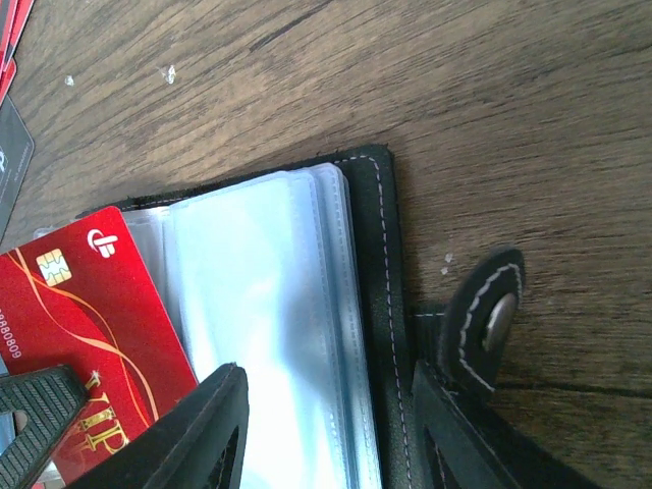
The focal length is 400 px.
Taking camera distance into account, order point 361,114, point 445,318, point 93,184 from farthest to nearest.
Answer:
1. point 93,184
2. point 361,114
3. point 445,318

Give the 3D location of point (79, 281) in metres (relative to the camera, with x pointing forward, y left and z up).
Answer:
(0.125, 0.078, -0.012)

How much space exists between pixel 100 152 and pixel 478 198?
0.16 meters

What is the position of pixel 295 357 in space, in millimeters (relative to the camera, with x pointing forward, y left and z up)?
(101, 7, -29)

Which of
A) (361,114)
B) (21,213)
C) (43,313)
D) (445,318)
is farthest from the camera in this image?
(21,213)

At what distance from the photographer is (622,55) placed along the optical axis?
0.07 m

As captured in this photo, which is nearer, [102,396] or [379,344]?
[379,344]

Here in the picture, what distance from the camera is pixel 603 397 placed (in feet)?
0.26

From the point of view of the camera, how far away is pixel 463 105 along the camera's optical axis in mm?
90

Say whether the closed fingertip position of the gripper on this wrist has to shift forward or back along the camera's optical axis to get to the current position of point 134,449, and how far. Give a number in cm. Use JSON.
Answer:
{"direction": "back", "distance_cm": 3.8}

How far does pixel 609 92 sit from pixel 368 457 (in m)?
0.10

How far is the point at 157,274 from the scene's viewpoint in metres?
0.14

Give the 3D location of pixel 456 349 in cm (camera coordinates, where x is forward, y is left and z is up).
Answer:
(7.8, -2.6, -2.1)

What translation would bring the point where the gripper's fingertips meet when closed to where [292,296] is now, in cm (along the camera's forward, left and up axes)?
(0.5, 0.9, 2.1)

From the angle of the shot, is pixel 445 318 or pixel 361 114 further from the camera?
pixel 361 114

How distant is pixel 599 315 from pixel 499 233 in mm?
25

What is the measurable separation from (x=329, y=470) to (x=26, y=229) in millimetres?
212

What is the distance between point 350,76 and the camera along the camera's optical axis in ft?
0.34

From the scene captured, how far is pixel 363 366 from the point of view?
0.10 metres

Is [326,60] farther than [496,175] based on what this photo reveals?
Yes

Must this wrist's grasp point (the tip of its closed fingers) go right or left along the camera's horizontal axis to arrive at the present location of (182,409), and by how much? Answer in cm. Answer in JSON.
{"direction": "left", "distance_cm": 2.6}

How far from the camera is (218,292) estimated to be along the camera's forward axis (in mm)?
115

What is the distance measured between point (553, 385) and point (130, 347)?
0.392ft

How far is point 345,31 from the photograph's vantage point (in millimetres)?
105

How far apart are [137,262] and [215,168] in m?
0.04

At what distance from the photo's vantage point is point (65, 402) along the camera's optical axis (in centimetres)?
12.3

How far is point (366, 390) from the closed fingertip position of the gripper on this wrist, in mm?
9
